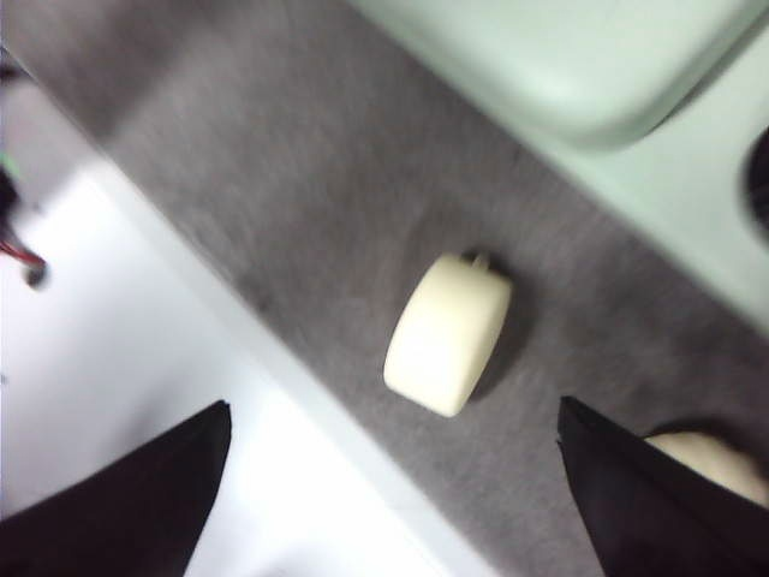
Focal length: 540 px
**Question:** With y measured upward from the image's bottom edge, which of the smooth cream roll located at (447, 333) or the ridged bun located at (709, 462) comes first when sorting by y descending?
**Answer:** the smooth cream roll

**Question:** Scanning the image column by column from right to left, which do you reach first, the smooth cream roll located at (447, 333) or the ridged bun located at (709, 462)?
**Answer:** the ridged bun

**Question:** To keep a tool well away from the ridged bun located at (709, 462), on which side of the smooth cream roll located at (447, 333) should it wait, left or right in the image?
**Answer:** left

